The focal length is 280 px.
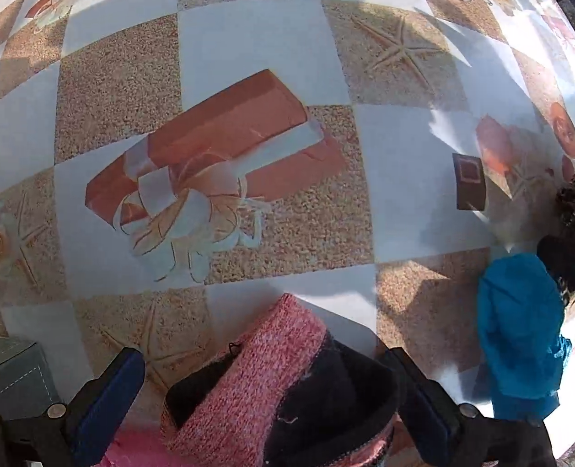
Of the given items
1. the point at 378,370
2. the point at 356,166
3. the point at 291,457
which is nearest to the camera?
the point at 291,457

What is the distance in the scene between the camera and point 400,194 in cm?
10.6

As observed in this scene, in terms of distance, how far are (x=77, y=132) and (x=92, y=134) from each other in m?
0.01

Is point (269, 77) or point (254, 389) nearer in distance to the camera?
point (254, 389)

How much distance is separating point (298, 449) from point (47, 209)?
0.14m

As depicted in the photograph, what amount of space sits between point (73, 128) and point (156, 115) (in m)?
0.04

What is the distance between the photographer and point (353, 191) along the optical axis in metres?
0.10

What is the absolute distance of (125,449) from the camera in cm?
8.5

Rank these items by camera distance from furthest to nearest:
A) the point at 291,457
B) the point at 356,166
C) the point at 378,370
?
1. the point at 356,166
2. the point at 378,370
3. the point at 291,457

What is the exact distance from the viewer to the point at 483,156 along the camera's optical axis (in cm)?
10.9

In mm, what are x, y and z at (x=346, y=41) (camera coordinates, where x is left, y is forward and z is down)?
(-28, 102, -85)

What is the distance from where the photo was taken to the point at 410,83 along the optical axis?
105 millimetres

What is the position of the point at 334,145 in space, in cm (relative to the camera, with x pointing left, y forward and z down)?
(-1.8, 10.3, -3.4)

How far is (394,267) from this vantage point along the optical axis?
107 mm

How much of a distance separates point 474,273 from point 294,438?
106 mm

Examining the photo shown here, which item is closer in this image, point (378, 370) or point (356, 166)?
point (378, 370)

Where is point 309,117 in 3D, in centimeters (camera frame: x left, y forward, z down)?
(-0.9, 10.2, -4.5)

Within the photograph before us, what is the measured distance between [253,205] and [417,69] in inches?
3.92

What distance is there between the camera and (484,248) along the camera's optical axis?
0.365 ft

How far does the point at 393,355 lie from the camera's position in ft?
0.33

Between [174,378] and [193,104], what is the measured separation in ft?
0.38

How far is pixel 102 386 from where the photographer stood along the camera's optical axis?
66 mm
